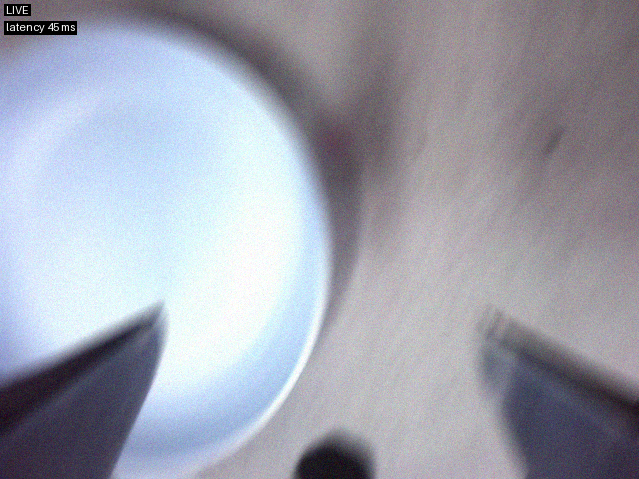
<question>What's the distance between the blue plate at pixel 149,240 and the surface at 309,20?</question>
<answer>13.0 cm</answer>
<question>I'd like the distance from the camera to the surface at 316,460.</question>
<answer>21.9 cm</answer>
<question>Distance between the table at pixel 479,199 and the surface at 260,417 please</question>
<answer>14.4 cm</answer>
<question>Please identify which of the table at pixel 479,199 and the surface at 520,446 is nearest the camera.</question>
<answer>the surface at 520,446</answer>
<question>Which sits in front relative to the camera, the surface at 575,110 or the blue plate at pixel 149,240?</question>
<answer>the surface at 575,110</answer>
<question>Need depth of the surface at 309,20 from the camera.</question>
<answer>20.3 cm</answer>
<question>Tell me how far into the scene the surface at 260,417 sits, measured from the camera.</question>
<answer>21.8 cm</answer>
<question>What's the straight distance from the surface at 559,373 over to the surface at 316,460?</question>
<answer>15.5 cm</answer>
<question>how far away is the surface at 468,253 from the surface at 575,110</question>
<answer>7.2 cm</answer>
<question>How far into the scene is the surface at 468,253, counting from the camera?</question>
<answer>19.6 cm</answer>
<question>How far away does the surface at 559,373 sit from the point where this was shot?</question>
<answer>9.8 cm</answer>
